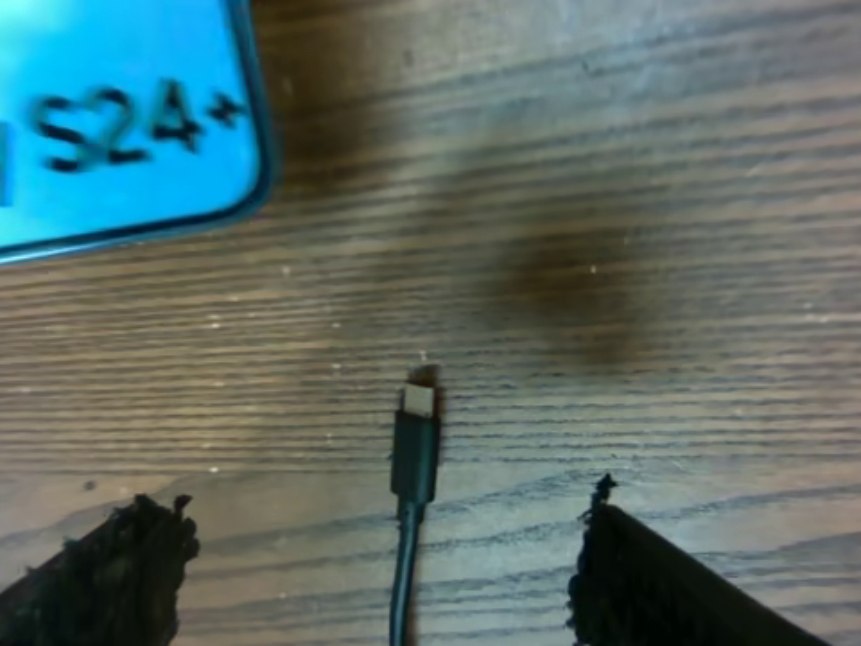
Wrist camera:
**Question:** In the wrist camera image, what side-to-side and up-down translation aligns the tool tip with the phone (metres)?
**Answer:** left: 0.041 m, up: 0.064 m

